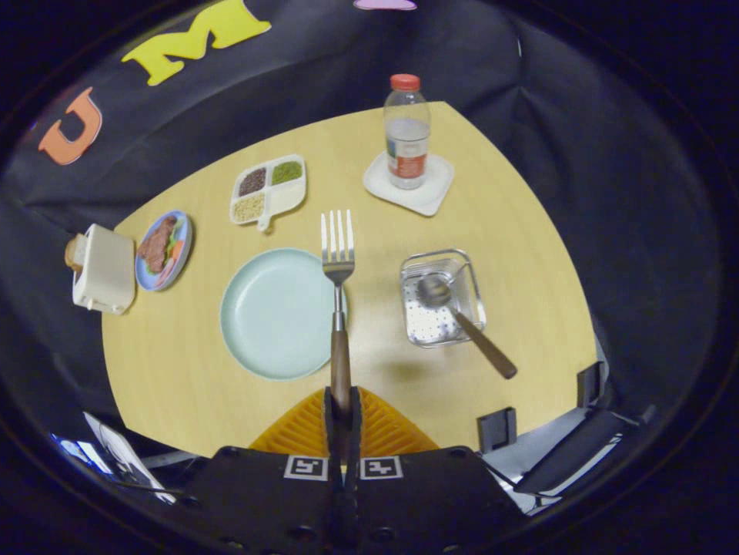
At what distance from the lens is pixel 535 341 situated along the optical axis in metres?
0.282

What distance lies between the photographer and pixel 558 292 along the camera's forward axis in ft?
0.986

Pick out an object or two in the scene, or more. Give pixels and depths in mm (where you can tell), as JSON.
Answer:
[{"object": "wire cutlery holder", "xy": [442, 297]}, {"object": "plate", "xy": [272, 317], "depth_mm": 337}, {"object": "fork", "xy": [339, 293]}]

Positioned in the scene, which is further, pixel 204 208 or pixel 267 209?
pixel 204 208

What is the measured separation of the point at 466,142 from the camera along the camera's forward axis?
41.2 centimetres

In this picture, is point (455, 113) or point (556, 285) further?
point (455, 113)

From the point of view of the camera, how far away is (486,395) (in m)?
0.266

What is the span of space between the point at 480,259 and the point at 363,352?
22.2 centimetres

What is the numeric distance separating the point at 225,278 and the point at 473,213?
43.3cm

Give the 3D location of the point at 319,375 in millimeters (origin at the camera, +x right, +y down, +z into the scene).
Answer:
(-66, 152, 305)

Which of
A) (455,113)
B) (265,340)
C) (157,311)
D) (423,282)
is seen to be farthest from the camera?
(455,113)

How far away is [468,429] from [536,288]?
0.816 feet

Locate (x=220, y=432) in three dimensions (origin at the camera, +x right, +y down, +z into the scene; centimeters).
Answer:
(-24.7, 30.3, 27.8)

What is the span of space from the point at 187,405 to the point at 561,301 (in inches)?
26.29

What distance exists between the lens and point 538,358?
0.893 ft

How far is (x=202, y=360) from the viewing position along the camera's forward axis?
1.073 ft

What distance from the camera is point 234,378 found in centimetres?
31.3

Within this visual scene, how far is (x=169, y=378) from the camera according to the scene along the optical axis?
0.318 m
